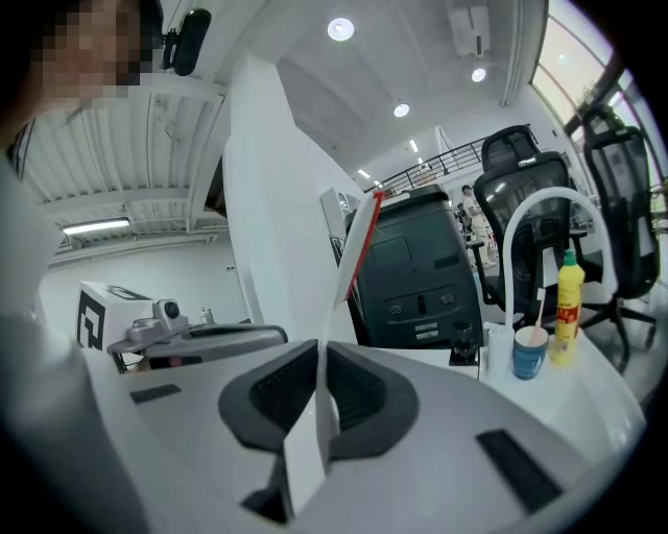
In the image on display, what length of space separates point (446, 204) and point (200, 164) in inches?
88.68

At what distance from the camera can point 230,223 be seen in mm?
1232

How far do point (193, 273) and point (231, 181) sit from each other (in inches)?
95.90

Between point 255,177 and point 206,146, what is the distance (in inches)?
59.57

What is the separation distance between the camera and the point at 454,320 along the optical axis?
21.67 inches

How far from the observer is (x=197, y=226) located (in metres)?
2.565

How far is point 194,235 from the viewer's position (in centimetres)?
259.0

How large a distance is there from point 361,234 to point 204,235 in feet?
12.198

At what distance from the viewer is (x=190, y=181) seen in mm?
1656

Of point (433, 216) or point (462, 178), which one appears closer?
point (433, 216)

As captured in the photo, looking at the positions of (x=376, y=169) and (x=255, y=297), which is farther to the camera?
(x=376, y=169)

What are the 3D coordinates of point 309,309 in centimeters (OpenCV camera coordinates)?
(-5.3, 13.1, 44.4)

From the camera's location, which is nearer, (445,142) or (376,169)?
(445,142)

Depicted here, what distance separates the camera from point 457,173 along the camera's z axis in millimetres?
3815

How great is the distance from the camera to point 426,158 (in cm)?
454.0

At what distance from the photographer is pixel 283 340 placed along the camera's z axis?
0.369 ft

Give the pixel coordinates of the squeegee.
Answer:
(350, 261)

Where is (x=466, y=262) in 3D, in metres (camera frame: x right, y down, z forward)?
(0.585, -0.008, 0.544)
